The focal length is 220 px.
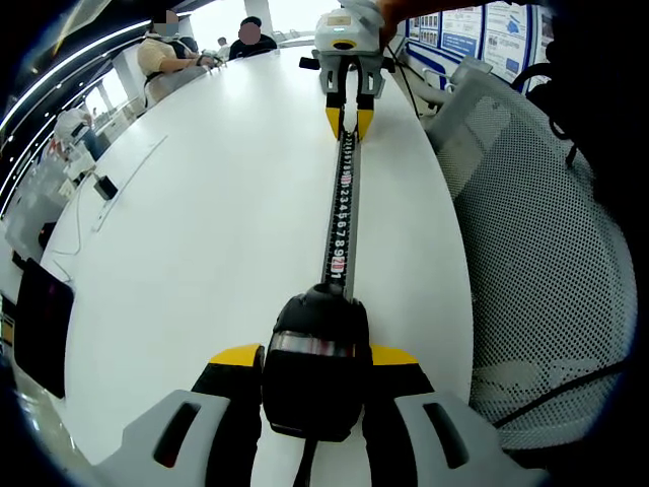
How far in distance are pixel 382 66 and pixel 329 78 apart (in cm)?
7.7

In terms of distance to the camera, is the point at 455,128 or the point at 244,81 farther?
the point at 244,81

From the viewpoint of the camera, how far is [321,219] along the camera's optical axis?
0.719 ft

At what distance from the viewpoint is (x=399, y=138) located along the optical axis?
29.1 centimetres

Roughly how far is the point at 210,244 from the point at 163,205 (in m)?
0.138

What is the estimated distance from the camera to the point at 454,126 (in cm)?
24.9

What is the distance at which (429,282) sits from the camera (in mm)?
177

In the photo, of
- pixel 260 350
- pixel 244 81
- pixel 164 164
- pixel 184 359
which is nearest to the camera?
pixel 260 350

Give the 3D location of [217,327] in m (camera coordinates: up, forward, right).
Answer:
(-0.073, 0.168, -0.092)

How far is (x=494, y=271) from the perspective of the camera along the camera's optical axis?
0.553ft

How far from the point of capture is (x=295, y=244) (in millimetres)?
207

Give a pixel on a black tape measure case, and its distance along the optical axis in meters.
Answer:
[315,357], 0.074 meters

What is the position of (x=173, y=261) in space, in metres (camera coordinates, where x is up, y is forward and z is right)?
(-0.017, 0.206, -0.168)

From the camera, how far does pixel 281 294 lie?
0.182 m

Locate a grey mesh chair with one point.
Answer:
[537, 254]

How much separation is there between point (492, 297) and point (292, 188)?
0.254 metres

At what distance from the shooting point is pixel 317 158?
0.892 feet

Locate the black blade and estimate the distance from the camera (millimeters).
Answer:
(343, 202), 222 millimeters

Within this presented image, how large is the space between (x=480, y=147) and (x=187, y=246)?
1.307 ft

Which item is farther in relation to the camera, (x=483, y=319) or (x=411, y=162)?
(x=411, y=162)
